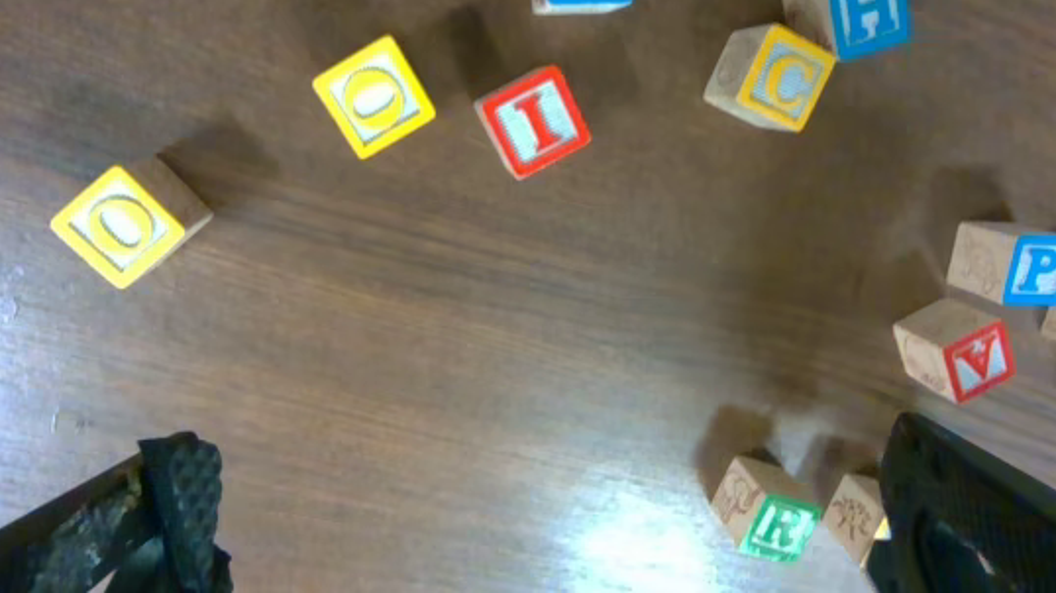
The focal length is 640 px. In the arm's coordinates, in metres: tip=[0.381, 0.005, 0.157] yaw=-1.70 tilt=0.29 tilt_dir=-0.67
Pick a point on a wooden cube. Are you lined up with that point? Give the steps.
Wooden cube: at (134, 216)
Where the gripper would land: (464, 239)
Offset right in the image ≈ -0.110 m
Offset up in the image ≈ 0.016 m
Image right, in the arm's axes = (cos(yaw), sin(yaw)) = (cos(-1.70), sin(-1.70)) = (-0.129, -0.992)
Image up, in the arm's axes = (-sin(yaw), cos(yaw)) = (0.992, -0.129)
Move = offset right · image right + offset up · image up = -0.110 · (-0.129, -0.992) + 0.016 · (0.992, -0.129) = (0.030, 0.107) m
New position = tip + move = (0.381, 0.005) + (0.030, 0.107) = (0.411, 0.112) m
Distance to move = √(0.030² + 0.107²) = 0.111 m
Lined up (within 0.02 m)? 0.111 ≥ 0.02, so no
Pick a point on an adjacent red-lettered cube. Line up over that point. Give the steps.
Adjacent red-lettered cube: at (532, 118)
Where the gripper would land: (464, 239)
Offset right in the image ≈ 0.022 m
Offset up in the image ≈ 0.048 m
Image right, in the arm's axes = (cos(yaw), sin(yaw)) = (cos(-1.70), sin(-1.70)) = (-0.129, -0.992)
Image up, in the arm's axes = (-sin(yaw), cos(yaw)) = (0.992, -0.129)
Move = offset right · image right + offset up · image up = 0.022 · (-0.129, -0.992) + 0.048 · (0.992, -0.129) = (0.045, -0.028) m
New position = tip + move = (0.381, 0.005) + (0.045, -0.028) = (0.426, -0.023) m
Distance to move = √(0.045² + (-0.028)²) = 0.053 m
Already lined up (within 0.02 m)? 0.053 ≥ 0.02, so no
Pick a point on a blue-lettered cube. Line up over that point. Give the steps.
Blue-lettered cube: at (846, 10)
Where the gripper would land: (464, 239)
Offset right in the image ≈ 0.137 m
Offset up in the image ≈ 0.088 m
Image right, in the arm's axes = (cos(yaw), sin(yaw)) = (cos(-1.70), sin(-1.70)) = (-0.129, -0.992)
Image up, in the arm's axes = (-sin(yaw), cos(yaw)) = (0.992, -0.129)
Move = offset right · image right + offset up · image up = 0.137 · (-0.129, -0.992) + 0.088 · (0.992, -0.129) = (0.070, -0.147) m
New position = tip + move = (0.381, 0.005) + (0.070, -0.147) = (0.451, -0.142) m
Distance to move = √(0.070² + (-0.147)²) = 0.163 m
Already lined up (within 0.02 m)? 0.163 ≥ 0.02, so no
